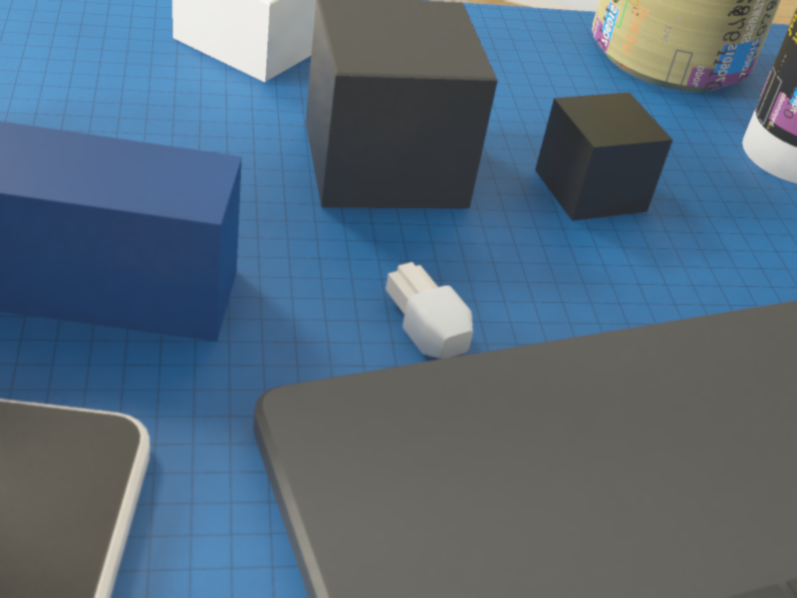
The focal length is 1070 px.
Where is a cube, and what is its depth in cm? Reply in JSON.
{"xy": [397, 104], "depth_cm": 35.1}
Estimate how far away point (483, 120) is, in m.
0.36
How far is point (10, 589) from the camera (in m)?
0.24
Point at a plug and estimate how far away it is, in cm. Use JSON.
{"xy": [430, 313], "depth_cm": 32.0}
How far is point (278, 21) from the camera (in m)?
0.42
